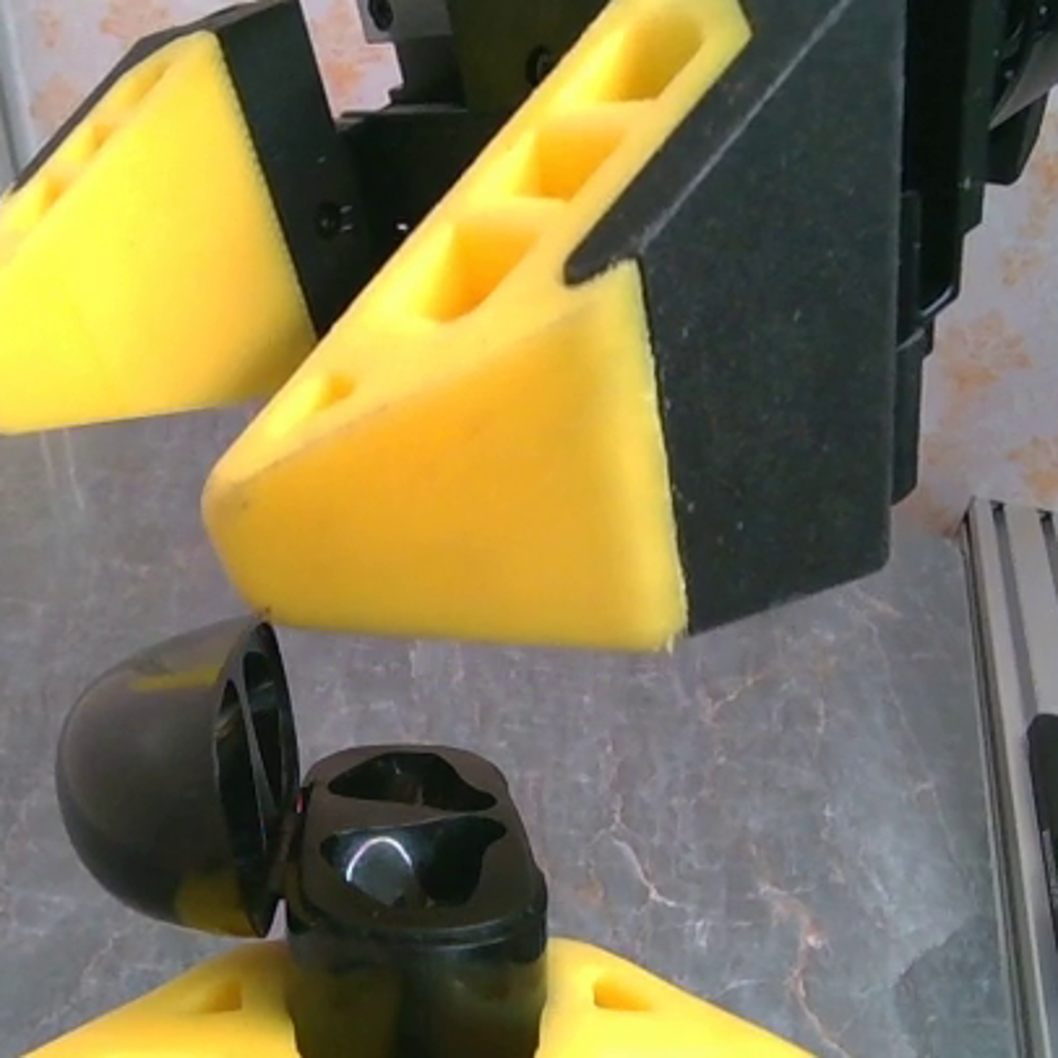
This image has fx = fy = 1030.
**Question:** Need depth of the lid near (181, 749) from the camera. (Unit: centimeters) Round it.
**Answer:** The lid near (181, 749) sits about 7 cm away.

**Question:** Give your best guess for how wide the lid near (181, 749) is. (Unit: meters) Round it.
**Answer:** Just about 0.02 m.

